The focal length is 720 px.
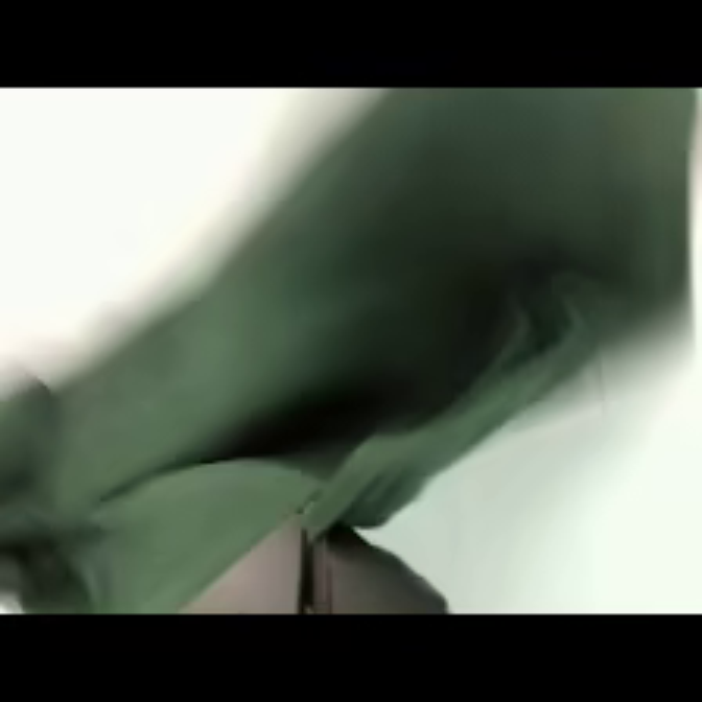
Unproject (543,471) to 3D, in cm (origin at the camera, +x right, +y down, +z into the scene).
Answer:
(9.3, 3.2, 28.1)

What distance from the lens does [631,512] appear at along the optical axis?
10.39 inches

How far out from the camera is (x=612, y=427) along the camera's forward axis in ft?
0.863

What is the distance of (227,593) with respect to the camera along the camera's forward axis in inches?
5.44

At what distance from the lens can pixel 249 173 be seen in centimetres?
31.8

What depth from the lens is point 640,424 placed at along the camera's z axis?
0.843ft

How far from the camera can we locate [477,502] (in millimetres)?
299

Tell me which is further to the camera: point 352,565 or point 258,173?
point 258,173

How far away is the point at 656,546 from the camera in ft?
0.856

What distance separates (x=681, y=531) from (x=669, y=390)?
51mm

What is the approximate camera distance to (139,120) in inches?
13.89

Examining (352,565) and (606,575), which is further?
(606,575)

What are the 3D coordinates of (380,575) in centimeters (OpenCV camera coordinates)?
(1.6, 3.9, 15.0)

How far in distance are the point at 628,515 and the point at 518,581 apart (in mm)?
54

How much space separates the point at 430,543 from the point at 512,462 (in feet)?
0.176

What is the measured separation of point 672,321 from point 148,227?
0.763ft

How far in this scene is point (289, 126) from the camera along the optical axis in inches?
11.91

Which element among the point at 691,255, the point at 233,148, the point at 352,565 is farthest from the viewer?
the point at 233,148

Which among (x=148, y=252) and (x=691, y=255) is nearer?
(x=691, y=255)

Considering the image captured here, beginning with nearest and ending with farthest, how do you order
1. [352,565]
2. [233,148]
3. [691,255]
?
1. [352,565]
2. [691,255]
3. [233,148]

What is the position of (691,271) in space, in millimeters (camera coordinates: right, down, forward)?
(129, -40, 241)
